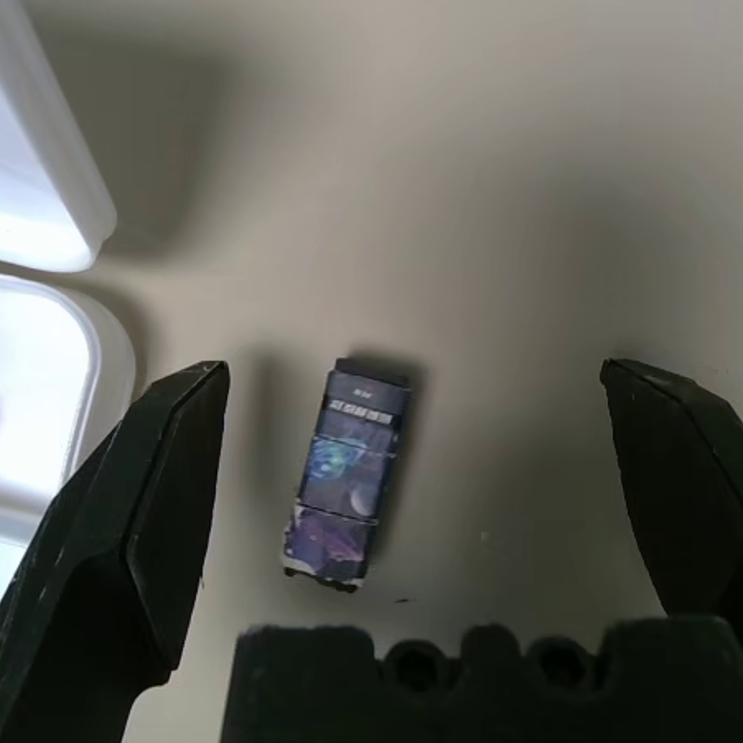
(1) I need the length of the small grey-purple block at (x=346, y=467). [cm] Return JSON.
Solution: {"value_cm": 4.0}
(2) How wide do my fingers need to spread to hold the small grey-purple block at (x=346, y=467) (cm)? Return JSON.
Solution: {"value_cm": 1.6}
(3) what is distance of the small grey-purple block at (x=346, y=467) to the camera
[cm] Return JSON.
Solution: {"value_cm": 12.2}
